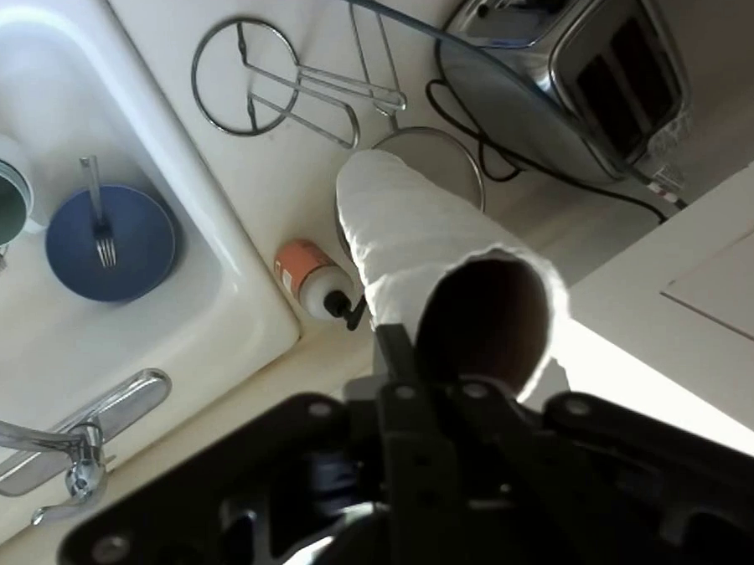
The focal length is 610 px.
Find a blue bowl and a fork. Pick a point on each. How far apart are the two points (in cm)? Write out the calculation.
Blue bowl: at (140, 219), depth ≈ 85.4 cm
Fork: at (102, 230), depth ≈ 85.3 cm
Offset across the image ≈ 5.4 cm
Depth offset = 85.4 − 85.3 = 0.1 cm
Distance = √(offset across the image² + depth offset²) = √(5.4² + 0.1²) = 5.4 cm
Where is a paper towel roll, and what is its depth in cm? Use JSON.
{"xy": [430, 265], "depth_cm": 16.8}
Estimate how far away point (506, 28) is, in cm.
66.5
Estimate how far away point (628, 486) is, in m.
0.11
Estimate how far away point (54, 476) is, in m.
0.81
